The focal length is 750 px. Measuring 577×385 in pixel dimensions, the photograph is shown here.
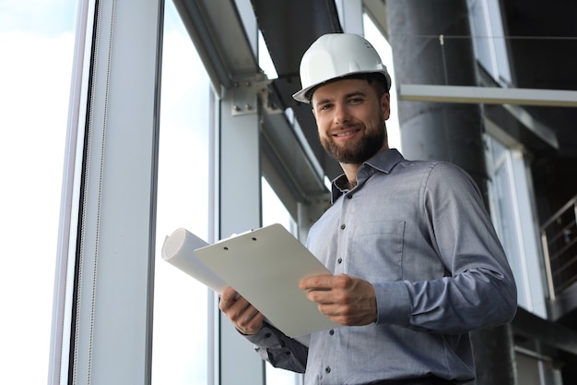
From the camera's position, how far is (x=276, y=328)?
1.97 metres

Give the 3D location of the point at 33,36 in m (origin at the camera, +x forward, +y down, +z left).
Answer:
(2.10, -0.43, 0.71)

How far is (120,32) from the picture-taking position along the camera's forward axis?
2717mm

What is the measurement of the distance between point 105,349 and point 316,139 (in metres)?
3.25

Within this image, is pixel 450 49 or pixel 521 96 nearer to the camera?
pixel 521 96

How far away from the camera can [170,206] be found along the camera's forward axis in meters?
3.14

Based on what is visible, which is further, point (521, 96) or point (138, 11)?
point (521, 96)

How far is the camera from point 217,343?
4.12 metres

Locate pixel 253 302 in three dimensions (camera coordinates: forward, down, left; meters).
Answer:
(1.69, 0.25, 0.08)

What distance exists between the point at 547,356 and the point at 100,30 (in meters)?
10.2

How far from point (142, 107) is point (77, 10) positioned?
15.9 inches

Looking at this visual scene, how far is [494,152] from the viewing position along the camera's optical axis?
9.30 meters

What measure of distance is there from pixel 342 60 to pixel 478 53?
2806 mm

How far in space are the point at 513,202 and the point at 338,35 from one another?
333 inches

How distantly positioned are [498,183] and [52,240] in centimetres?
762

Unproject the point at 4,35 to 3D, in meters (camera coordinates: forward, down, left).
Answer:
(1.94, -0.40, 0.73)

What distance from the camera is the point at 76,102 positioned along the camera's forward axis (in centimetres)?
241

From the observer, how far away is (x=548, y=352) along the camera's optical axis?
10867 millimetres

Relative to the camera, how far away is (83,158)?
239cm

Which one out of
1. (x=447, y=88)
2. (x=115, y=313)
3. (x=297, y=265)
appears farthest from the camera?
(x=447, y=88)

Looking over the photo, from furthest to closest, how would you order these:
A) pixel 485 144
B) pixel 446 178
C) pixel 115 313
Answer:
1. pixel 485 144
2. pixel 115 313
3. pixel 446 178

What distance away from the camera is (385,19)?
6.14m

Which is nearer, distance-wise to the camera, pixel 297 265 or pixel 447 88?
pixel 297 265
